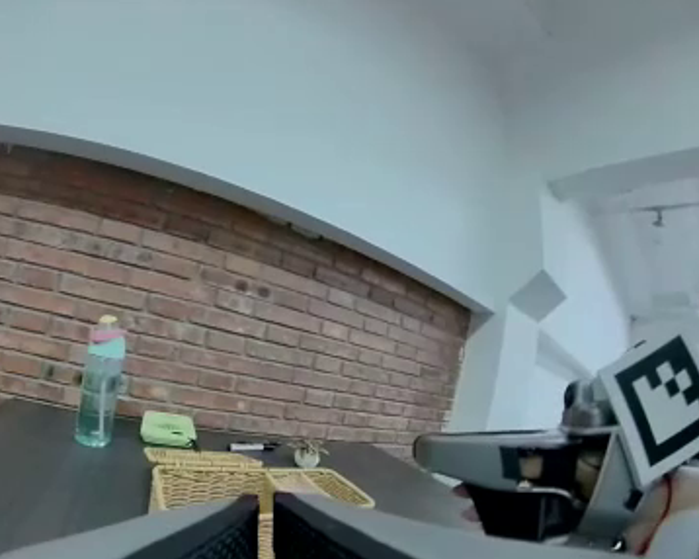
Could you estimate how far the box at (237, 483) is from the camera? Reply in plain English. Looks like 33.9 centimeters.
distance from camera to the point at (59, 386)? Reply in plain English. About 49.1 centimeters from the camera.
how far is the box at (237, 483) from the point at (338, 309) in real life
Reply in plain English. approx 74.2 centimeters
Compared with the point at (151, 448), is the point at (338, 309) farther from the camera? Yes
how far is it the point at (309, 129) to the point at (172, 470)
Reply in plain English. Best guess: 95.9 centimeters.
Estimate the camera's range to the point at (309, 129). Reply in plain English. The camera is 90.9 centimeters from the point at (309, 129).
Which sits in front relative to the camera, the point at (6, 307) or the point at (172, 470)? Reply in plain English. Looks like the point at (172, 470).
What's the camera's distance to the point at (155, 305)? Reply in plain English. Approximately 68.8 centimeters.
